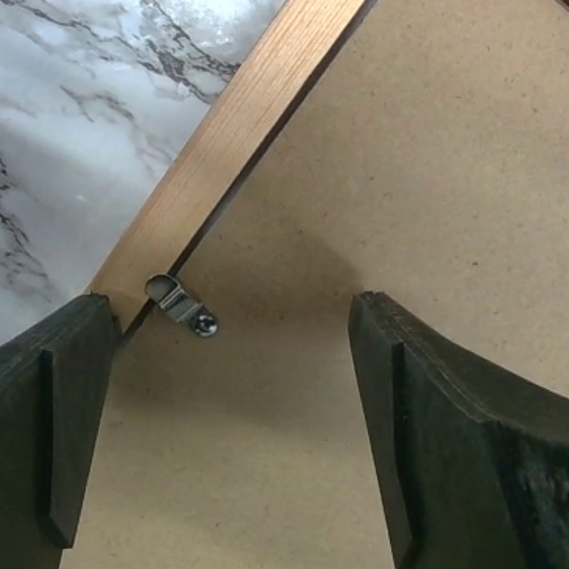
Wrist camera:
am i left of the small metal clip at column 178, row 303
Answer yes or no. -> no
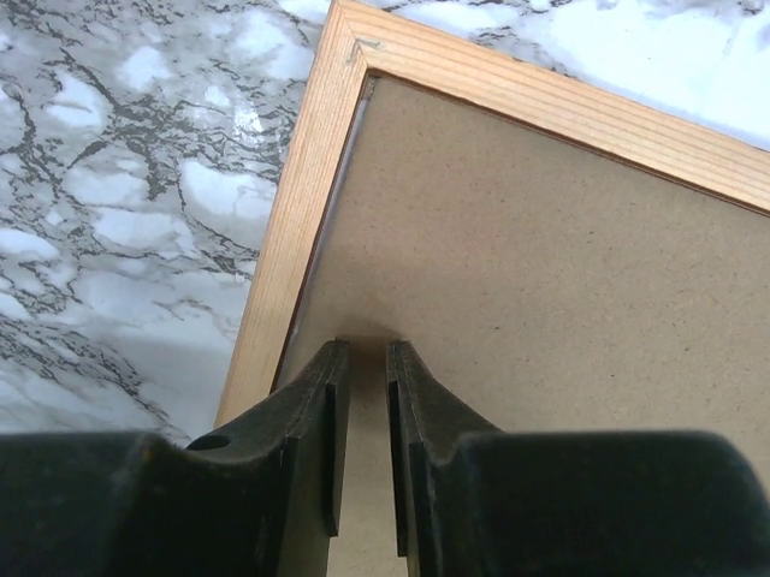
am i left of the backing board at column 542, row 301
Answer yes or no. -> yes
